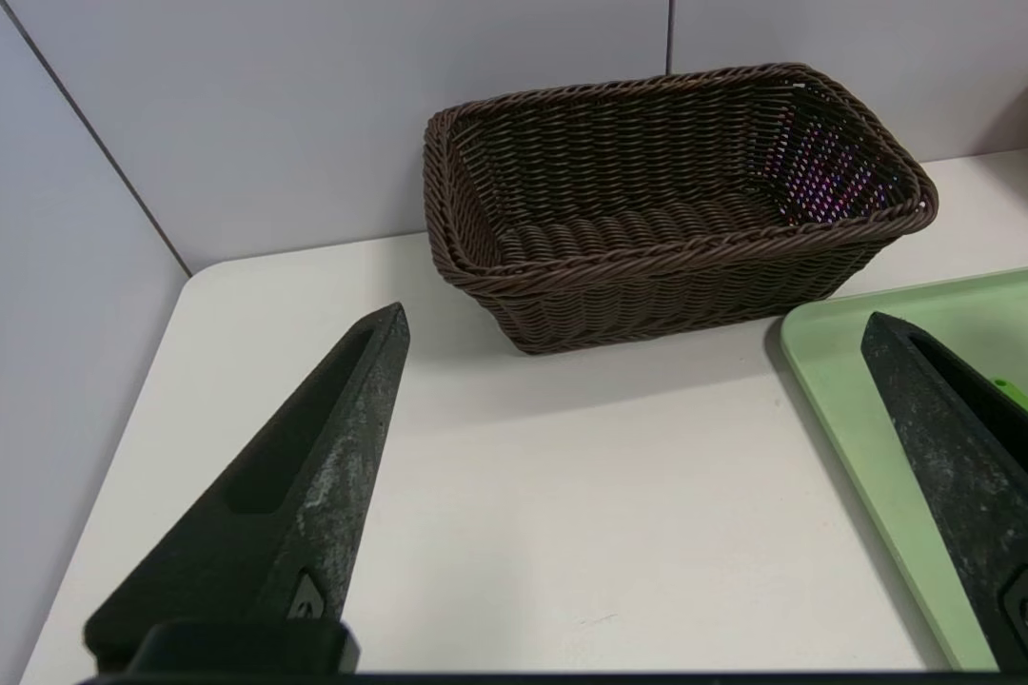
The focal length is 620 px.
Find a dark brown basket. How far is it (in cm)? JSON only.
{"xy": [657, 205], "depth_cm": 50.9}
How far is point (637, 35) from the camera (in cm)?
43.4
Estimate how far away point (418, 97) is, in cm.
43.9
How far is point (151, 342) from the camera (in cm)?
44.5
